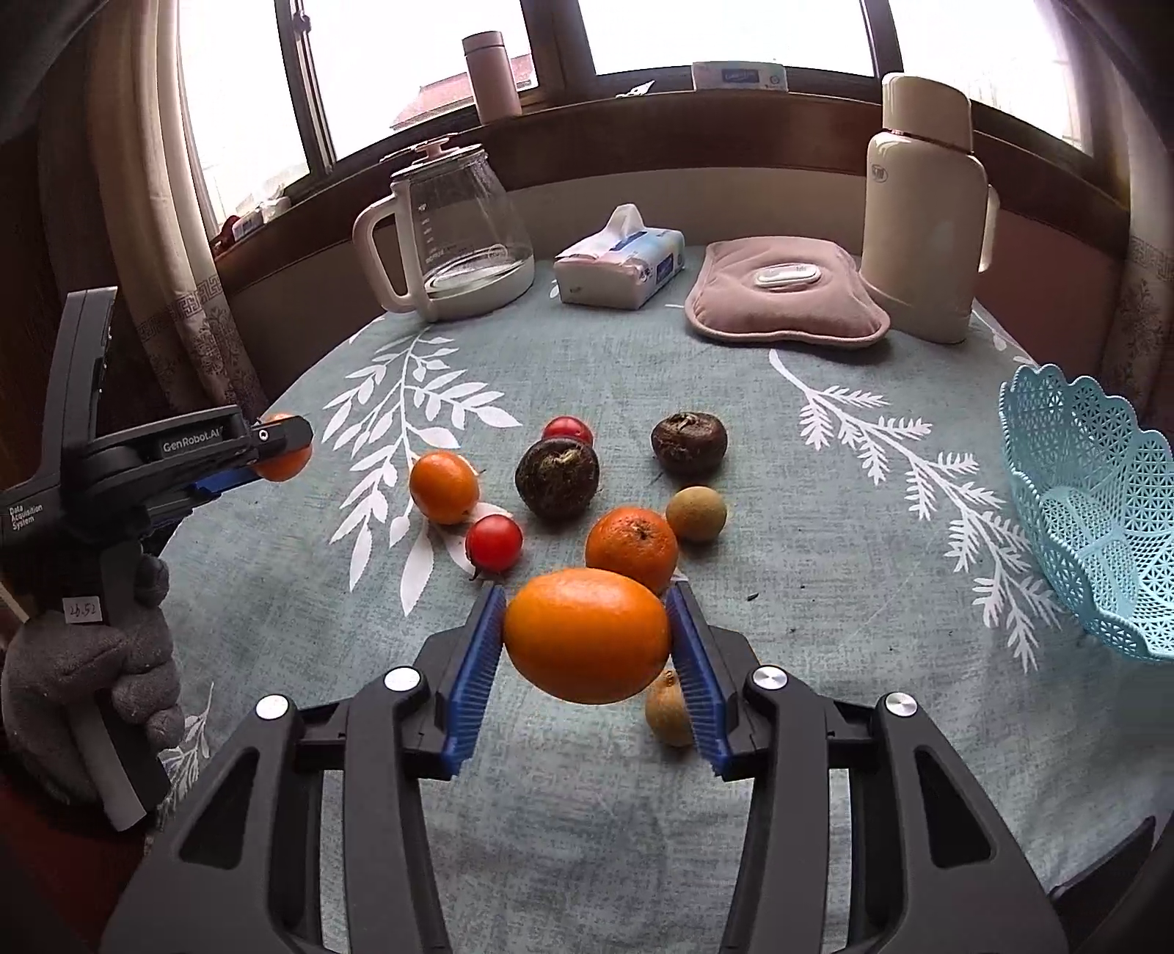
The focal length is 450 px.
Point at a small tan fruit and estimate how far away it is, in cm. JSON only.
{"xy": [695, 514], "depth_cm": 19.6}
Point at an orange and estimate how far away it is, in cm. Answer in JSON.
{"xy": [585, 634], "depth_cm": 9.8}
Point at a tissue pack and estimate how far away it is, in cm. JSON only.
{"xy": [625, 263], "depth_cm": 37.7}
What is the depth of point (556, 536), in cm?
22.4
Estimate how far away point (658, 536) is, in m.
0.179
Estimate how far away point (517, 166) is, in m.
0.531
